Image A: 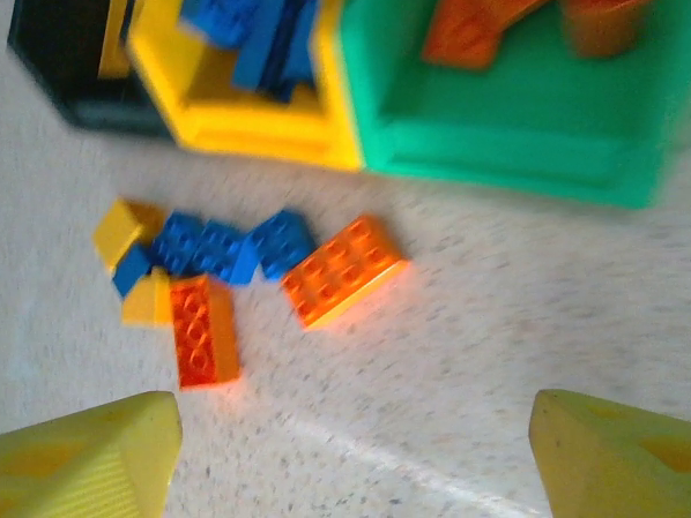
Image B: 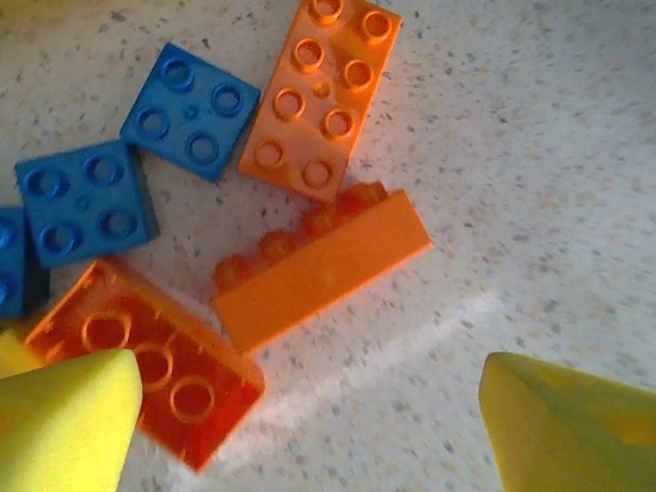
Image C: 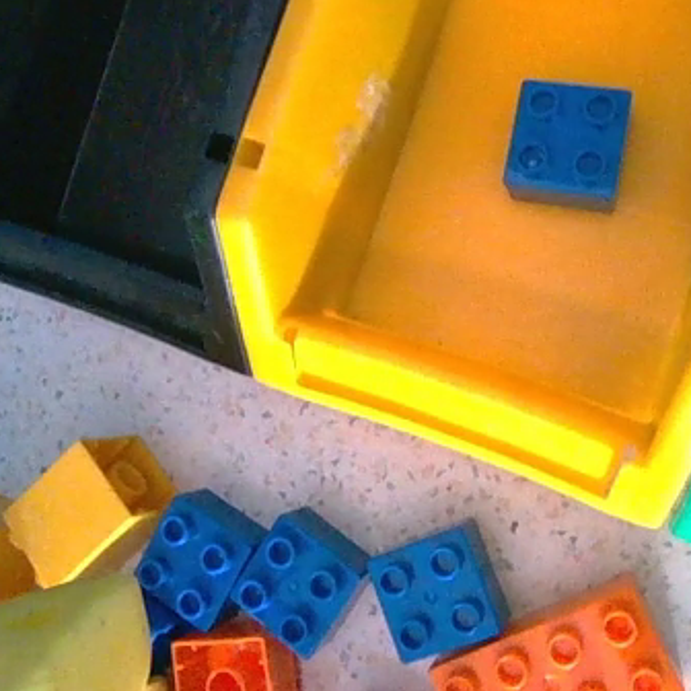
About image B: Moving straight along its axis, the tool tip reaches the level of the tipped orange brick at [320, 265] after 4.1 centimetres.
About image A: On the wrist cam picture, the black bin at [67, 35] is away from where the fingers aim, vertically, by 6.6 centimetres up.
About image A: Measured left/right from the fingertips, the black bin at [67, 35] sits 19.2 centimetres to the left.
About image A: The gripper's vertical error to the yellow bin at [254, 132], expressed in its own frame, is 2.1 centimetres up.
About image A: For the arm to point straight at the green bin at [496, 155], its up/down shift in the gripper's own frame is 2.5 centimetres up.
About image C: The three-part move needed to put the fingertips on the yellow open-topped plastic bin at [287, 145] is 3.2 centimetres to the left, 2.3 centimetres up and 12.6 centimetres forward.
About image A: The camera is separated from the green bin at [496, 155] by 18.1 centimetres.
